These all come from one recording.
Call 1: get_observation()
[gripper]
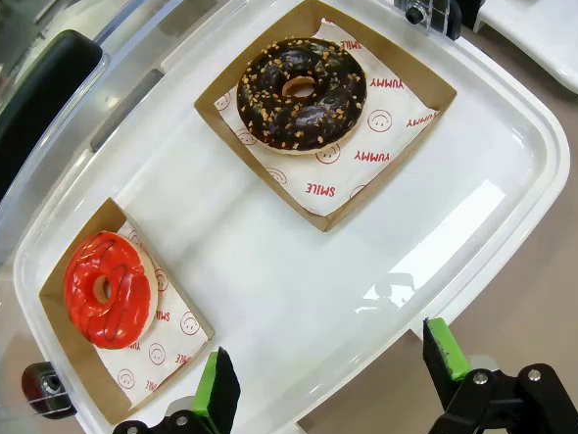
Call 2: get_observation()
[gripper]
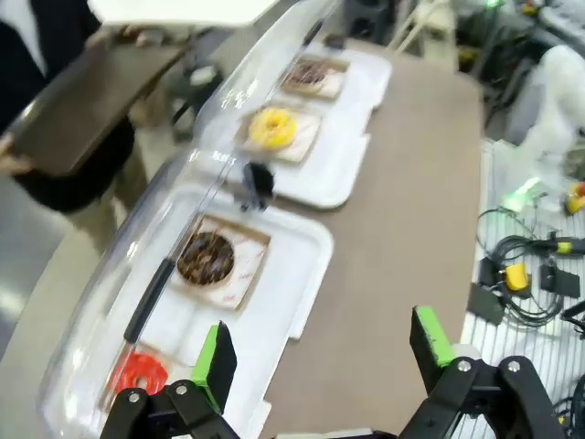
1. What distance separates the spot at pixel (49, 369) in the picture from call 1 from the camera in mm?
About 245 mm.
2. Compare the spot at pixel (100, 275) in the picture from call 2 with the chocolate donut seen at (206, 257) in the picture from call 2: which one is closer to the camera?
The spot at pixel (100, 275) in the picture from call 2.
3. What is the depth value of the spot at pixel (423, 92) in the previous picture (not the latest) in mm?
About 230 mm.
